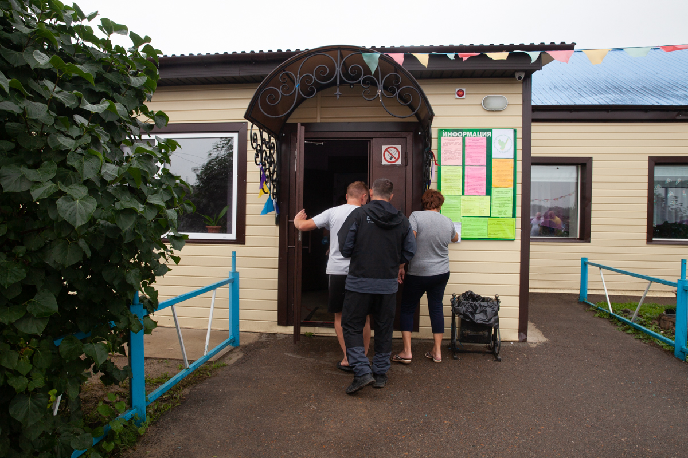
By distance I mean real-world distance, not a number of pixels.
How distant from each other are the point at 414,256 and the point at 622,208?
574cm

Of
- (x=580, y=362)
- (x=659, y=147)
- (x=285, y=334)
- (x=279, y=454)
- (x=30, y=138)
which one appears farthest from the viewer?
(x=659, y=147)

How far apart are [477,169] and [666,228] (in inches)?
219

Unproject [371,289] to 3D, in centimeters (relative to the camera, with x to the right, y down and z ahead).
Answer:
(23, 50, 311)

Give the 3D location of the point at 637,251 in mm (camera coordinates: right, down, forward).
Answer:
(5530, 427, 7125)

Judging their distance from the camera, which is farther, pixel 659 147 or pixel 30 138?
pixel 659 147

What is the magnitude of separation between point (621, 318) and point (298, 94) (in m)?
5.33

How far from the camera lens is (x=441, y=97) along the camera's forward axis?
4.50m

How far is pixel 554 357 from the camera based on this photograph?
13.3 feet

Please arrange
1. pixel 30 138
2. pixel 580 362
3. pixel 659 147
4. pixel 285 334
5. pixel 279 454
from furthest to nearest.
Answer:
pixel 659 147, pixel 285 334, pixel 580 362, pixel 279 454, pixel 30 138

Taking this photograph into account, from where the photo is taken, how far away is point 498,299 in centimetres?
418

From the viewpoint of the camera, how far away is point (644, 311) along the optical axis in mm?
5789

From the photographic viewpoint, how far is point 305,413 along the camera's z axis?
2.85 metres

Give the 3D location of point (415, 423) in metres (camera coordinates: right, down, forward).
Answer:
(0.52, 1.41, 2.73)

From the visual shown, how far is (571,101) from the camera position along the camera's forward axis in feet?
24.2

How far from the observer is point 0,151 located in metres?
1.49

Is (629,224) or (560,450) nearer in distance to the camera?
(560,450)

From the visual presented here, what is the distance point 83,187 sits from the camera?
5.08 feet

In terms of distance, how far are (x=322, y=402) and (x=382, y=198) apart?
1.75 m

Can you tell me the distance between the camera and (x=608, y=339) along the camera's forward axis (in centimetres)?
470

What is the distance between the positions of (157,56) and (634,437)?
3859 mm

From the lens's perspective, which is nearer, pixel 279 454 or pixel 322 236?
pixel 279 454

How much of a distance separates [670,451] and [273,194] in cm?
401
